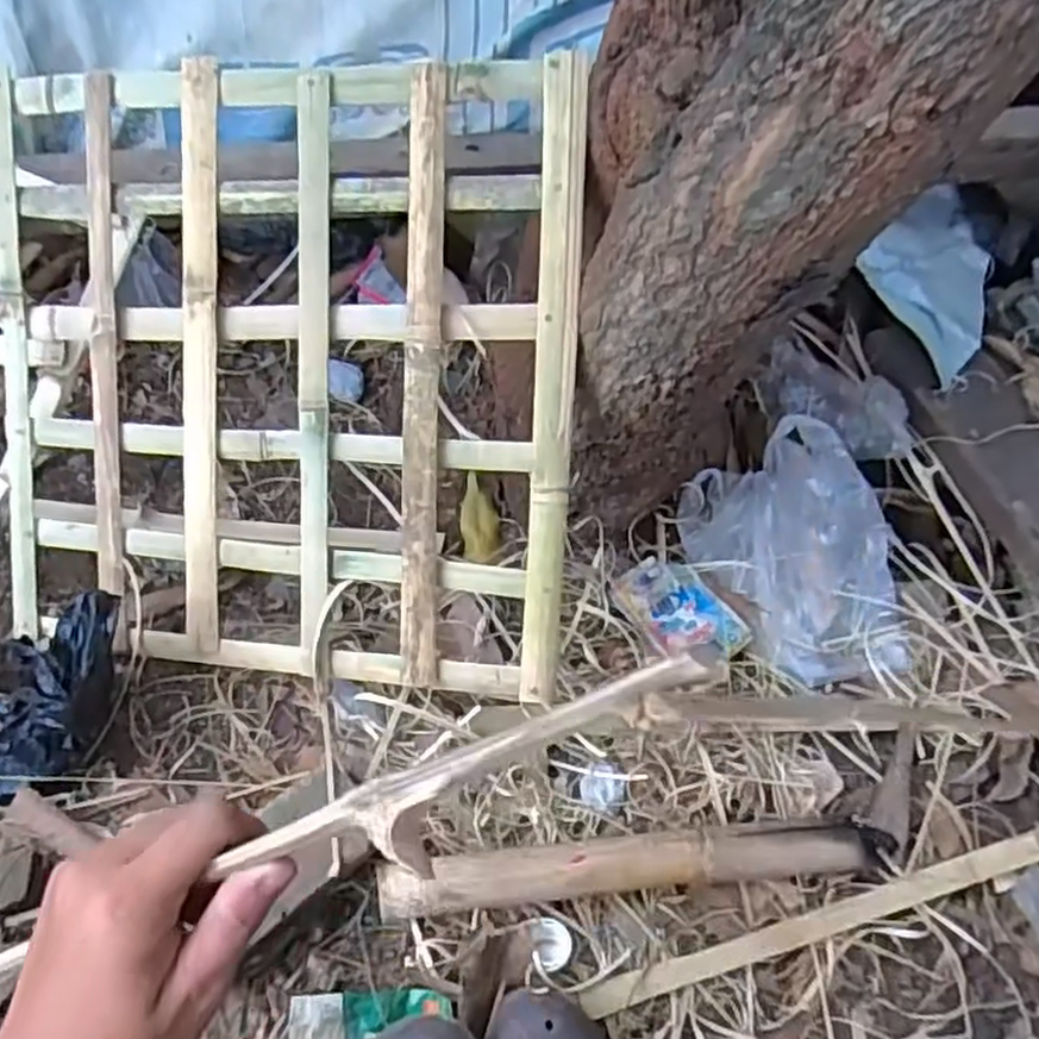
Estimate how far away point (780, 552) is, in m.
0.802
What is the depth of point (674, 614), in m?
0.854
